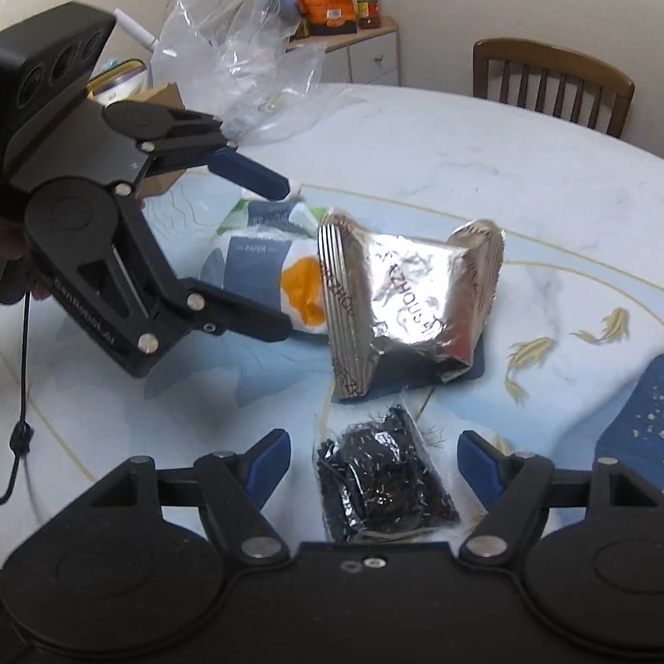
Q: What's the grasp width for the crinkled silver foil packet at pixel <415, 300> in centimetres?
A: It measures about 8.3 centimetres.
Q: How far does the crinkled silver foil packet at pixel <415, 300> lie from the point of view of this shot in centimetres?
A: 17.2 centimetres from the camera.
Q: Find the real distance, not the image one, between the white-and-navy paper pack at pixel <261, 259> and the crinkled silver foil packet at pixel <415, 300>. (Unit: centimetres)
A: 9.1 centimetres
